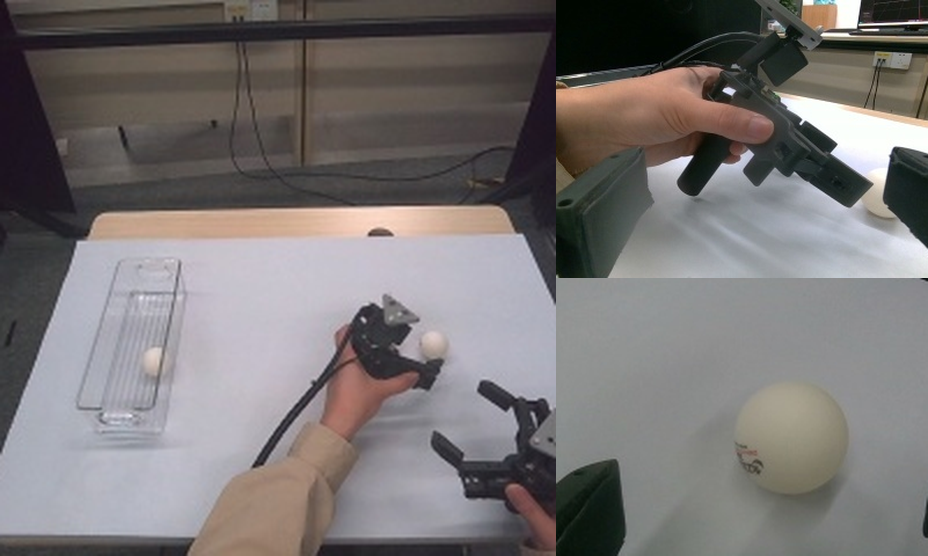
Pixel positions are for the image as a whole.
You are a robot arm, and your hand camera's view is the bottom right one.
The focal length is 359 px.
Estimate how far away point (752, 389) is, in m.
0.172
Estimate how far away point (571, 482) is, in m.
0.074
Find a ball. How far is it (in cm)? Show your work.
Location: (790, 436)
Edge pixels: (736, 438), (848, 438)
Span in pixels = 848 − 736 = 112 px
True span ≈ 3.7 cm
Distance = focal length × true span ÷ span in pixels = 359 × 3.7 ÷ 112 = 11.9 cm
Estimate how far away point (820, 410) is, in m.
0.115
